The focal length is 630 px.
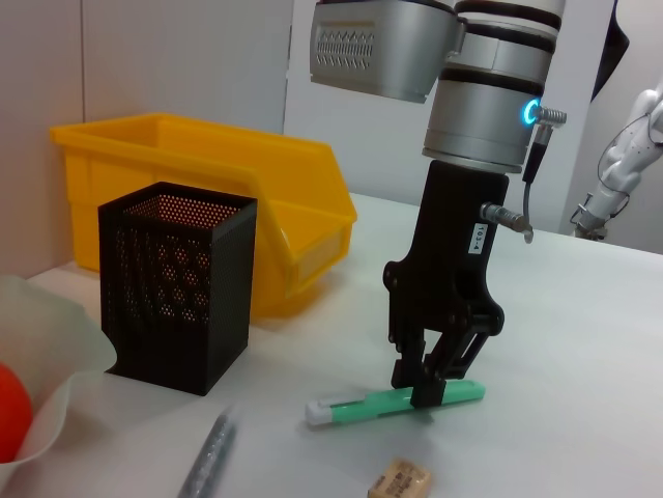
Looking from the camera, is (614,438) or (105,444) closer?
(105,444)

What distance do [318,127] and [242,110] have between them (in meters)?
0.142

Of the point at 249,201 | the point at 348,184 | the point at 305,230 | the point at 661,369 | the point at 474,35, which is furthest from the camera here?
the point at 348,184

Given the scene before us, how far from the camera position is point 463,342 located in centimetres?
35.1

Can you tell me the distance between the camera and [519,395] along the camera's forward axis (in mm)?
431

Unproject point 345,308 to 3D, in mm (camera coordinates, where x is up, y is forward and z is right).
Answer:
(-48, 531, 18)

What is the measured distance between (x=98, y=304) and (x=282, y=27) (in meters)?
0.509

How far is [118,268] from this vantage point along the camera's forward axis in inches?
14.68

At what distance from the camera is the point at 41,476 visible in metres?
0.312

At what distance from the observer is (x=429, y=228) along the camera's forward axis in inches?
13.65

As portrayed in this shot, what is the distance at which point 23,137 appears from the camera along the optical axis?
1.593 feet

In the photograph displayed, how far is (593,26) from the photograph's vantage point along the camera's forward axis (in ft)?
2.515

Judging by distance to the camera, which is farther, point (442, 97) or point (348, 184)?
point (348, 184)

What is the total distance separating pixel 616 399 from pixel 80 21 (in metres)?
0.497

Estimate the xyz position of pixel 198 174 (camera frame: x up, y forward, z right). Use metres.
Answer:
(0.056, 0.460, -0.092)

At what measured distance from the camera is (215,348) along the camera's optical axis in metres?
0.391

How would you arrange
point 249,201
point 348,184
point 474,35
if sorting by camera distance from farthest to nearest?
point 348,184
point 249,201
point 474,35

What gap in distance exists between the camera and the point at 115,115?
1.891 feet

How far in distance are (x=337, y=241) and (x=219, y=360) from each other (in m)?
0.180

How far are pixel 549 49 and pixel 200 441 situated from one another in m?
0.273

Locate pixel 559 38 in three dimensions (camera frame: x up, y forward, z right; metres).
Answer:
(0.261, 0.781, 0.289)

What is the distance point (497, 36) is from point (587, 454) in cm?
24.5
